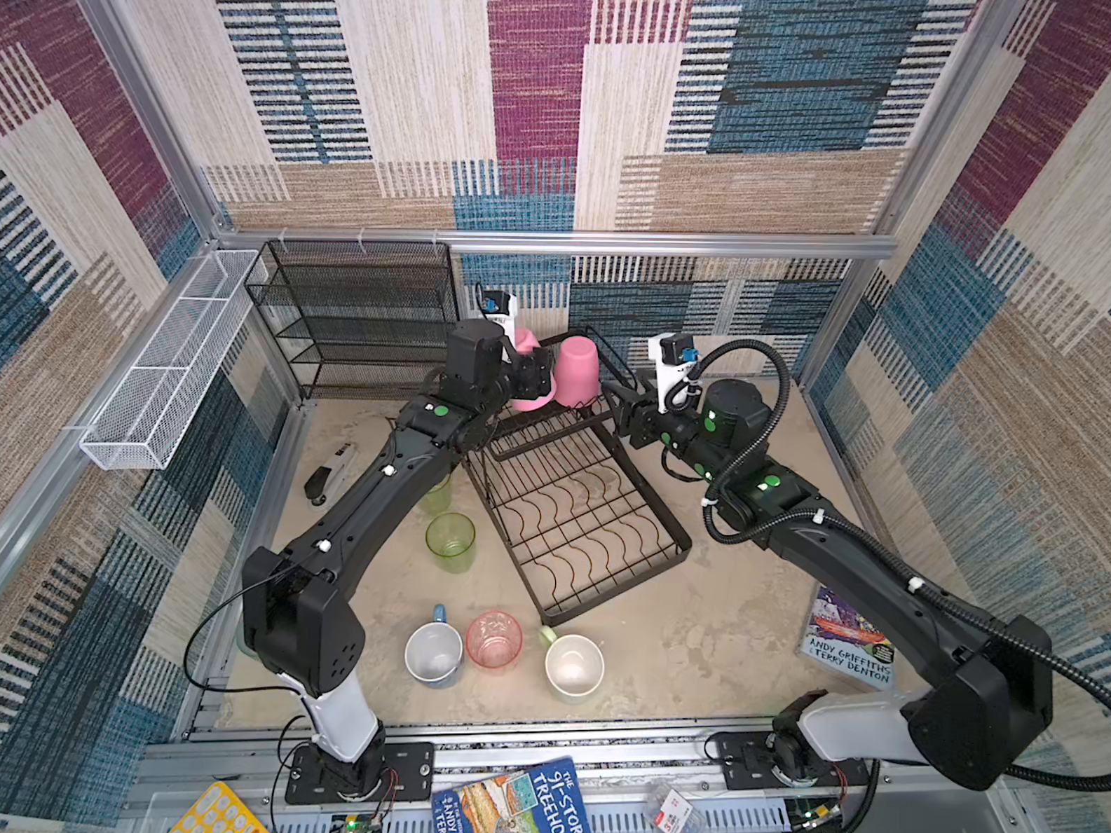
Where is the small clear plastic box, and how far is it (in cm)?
(671, 812), 70.0 cm
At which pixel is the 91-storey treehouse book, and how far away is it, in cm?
(537, 802), 70.3 cm
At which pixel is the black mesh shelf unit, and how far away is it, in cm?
(301, 287), 104.9 cm
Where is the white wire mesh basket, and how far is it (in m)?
(156, 393), 0.751 m
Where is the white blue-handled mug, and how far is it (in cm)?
(433, 650), 82.9 cm
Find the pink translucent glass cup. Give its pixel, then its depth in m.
(494, 638), 0.862 m
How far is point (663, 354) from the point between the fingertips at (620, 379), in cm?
12.0
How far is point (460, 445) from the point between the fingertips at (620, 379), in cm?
27.1
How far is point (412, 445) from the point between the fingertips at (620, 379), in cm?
32.4
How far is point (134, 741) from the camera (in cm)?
75.6
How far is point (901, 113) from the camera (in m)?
0.834
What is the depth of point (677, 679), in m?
0.831
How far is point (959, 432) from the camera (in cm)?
82.6
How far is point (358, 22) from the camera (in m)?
0.718
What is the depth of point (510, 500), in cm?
101.4
